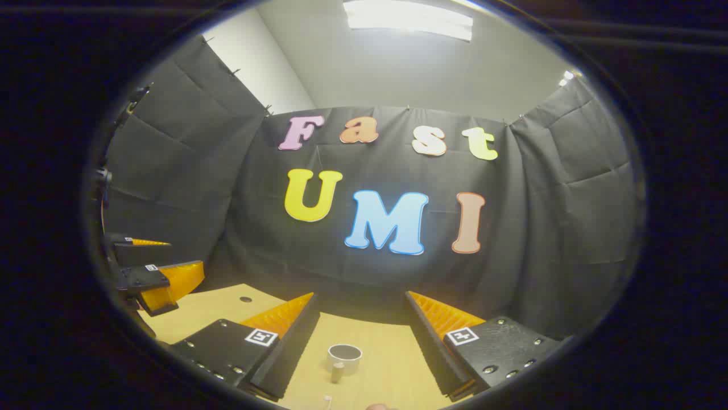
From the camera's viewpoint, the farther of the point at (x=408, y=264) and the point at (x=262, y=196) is the point at (x=262, y=196).
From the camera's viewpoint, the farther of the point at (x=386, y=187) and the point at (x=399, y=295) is the point at (x=386, y=187).
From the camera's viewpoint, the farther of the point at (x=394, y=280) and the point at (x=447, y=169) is the point at (x=447, y=169).
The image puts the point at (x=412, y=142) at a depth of 100.1 cm.
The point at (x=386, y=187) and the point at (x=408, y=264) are 42.9 cm apart.
